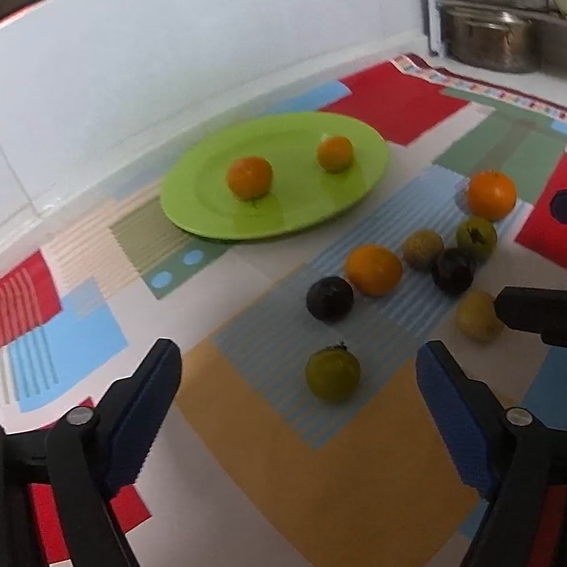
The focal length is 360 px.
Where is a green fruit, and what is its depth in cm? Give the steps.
Pixel: (333, 370)
Edge pixels: (312, 392), (353, 356)
Apparent size = sqrt((353 - 312)**2 + (392 - 356)**2) = 55 px
Physical size ~ 2.7 cm
Depth = focal length * physical size / apparent size = 360 * 2.7 / 55 = 17.7 cm
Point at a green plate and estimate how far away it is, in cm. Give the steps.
Pixel: (303, 197)
Edge pixels: (161, 203), (387, 147)
Apparent size = sqrt((387 - 161)**2 + (203 - 147)**2) = 233 px
Physical size ~ 21.4 cm
Depth = focal length * physical size / apparent size = 360 * 21.4 / 233 = 33.1 cm
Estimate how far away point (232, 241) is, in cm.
28.3
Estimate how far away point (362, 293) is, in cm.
22.4
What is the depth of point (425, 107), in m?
0.417
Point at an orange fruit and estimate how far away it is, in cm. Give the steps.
Pixel: (372, 267)
Edge pixels: (351, 251), (395, 286)
Apparent size = sqrt((395 - 351)**2 + (286 - 251)**2) = 56 px
Physical size ~ 3.3 cm
Depth = focal length * physical size / apparent size = 360 * 3.3 / 56 = 21.2 cm
